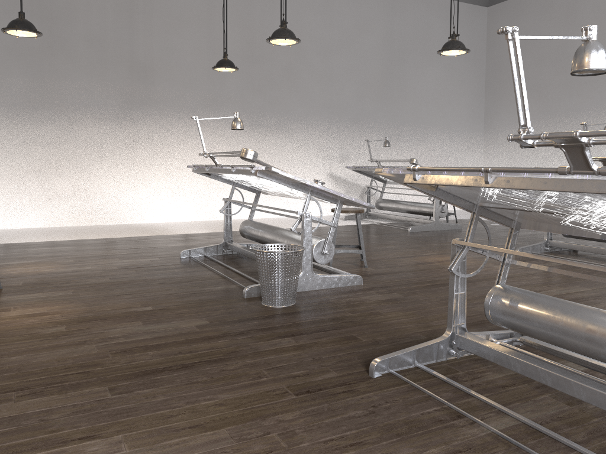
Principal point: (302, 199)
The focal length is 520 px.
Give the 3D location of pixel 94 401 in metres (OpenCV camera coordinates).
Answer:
(-0.81, 0.78, 2.03)

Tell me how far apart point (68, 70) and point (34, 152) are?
4.20ft

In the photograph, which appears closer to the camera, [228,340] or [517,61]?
[517,61]

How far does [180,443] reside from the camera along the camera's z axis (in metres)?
1.73

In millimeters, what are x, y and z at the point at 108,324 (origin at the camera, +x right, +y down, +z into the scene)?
(-1118, 719, 3006)

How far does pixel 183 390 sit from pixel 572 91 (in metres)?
9.60

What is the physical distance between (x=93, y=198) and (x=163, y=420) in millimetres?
6572

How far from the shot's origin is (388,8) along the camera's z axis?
10105mm

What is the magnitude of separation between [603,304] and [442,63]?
26.7 feet

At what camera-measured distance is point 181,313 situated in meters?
3.26

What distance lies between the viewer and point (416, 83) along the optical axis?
10.5 m

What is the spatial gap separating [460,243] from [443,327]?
32.9 inches

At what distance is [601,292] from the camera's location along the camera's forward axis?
3871 millimetres

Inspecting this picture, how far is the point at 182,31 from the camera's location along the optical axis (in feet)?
27.3

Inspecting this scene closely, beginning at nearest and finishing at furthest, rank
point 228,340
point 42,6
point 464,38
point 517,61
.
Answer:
1. point 517,61
2. point 228,340
3. point 42,6
4. point 464,38

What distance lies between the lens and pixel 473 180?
1.88 metres

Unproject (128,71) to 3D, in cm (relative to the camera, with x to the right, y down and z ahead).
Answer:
(-266, -195, 797)

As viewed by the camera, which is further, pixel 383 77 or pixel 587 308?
pixel 383 77

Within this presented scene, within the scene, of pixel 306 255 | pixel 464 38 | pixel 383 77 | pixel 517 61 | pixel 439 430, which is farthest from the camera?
pixel 464 38

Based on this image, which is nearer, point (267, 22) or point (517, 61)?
point (517, 61)

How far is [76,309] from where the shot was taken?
3.30 metres

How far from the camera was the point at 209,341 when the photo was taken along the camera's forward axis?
107 inches

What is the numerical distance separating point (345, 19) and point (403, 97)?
1929mm
